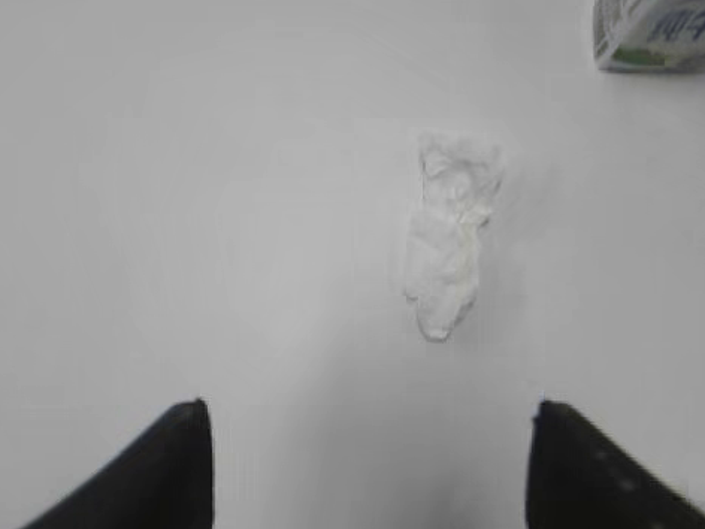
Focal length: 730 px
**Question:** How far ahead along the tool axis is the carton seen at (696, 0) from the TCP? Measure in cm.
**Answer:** 23.2 cm

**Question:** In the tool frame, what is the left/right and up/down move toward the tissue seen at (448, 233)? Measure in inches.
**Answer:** 1.6 in to the right, then 1.6 in down

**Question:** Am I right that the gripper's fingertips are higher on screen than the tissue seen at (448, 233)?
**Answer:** no

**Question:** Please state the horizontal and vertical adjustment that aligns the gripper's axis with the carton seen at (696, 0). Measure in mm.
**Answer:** 141 mm to the right, then 63 mm up

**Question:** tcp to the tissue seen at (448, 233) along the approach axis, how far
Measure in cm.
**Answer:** 23.1 cm

